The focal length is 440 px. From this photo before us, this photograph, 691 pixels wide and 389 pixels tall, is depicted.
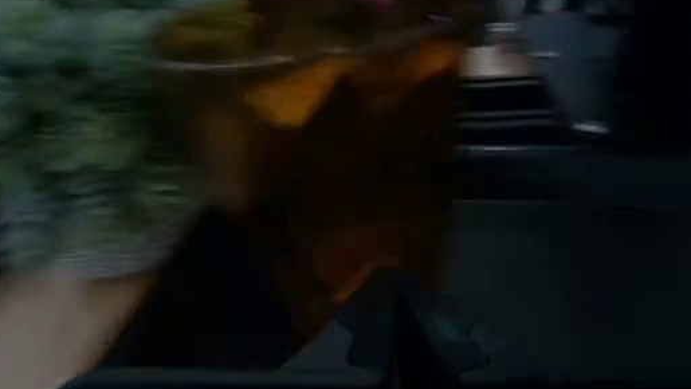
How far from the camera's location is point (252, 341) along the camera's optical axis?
0.165 metres

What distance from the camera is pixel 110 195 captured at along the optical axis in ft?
0.500

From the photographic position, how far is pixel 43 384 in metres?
0.166

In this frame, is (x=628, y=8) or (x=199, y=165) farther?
(x=628, y=8)

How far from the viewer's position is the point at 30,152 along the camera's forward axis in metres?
0.143

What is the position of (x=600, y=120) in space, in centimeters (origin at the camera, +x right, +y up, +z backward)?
(13.2, 3.8, -22.1)

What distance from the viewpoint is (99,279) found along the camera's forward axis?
0.209 meters

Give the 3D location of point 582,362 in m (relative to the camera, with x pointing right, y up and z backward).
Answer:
(0.079, -0.056, -0.138)

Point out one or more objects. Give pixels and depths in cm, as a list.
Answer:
- plant [20, 103]: 13.8 cm

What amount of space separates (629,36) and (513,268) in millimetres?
150

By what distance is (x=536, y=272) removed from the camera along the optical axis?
17.1cm

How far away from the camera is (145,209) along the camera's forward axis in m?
0.159

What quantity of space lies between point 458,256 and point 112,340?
13.7cm

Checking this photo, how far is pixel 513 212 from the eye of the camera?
202 millimetres

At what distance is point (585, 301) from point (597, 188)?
6.7 cm

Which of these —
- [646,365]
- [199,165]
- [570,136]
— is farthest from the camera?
[570,136]

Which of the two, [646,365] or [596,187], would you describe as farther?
[596,187]
